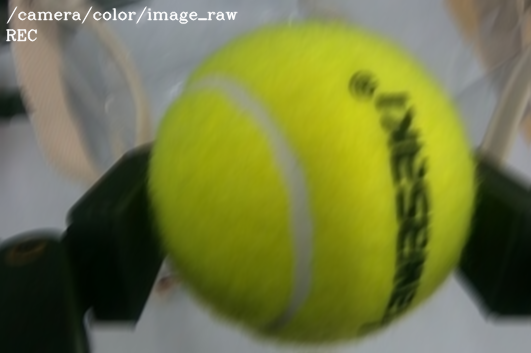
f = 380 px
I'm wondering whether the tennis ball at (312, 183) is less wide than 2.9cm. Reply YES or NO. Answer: NO.
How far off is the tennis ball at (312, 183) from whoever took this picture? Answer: 6.0cm.
